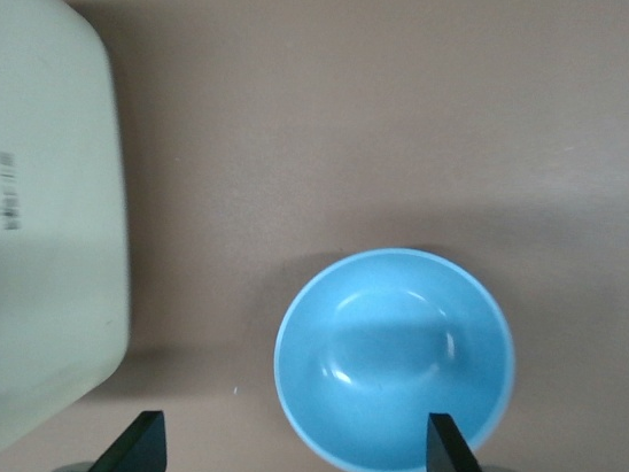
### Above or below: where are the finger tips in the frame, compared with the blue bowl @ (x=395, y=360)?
Below.

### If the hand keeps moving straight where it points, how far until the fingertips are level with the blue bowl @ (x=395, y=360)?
About 12.9 cm.

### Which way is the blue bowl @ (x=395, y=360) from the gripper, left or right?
Right.

